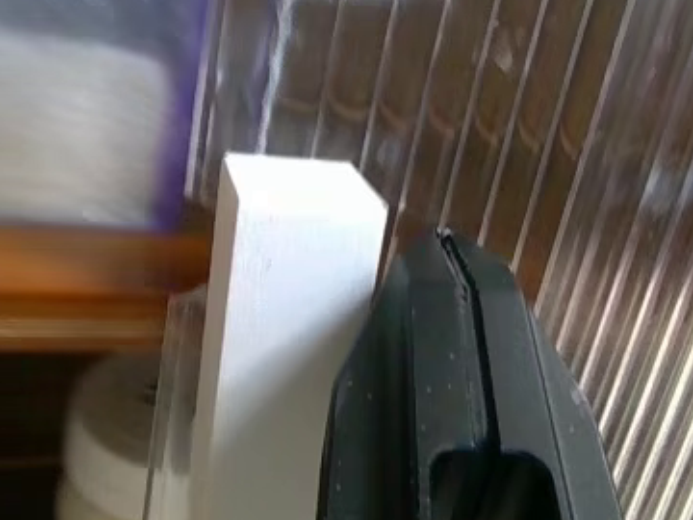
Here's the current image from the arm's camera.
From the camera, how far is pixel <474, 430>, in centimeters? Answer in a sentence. From where the picture was taken, pixel <474, 430> is about 6.9 cm away.
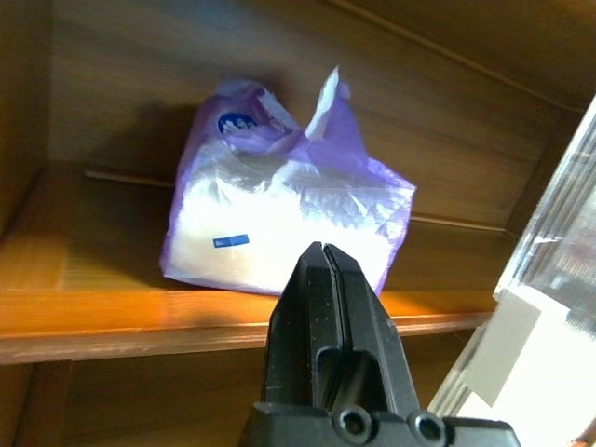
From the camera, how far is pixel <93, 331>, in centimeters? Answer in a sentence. From where the picture was taken, pixel <93, 331> is about 12.7 cm away.
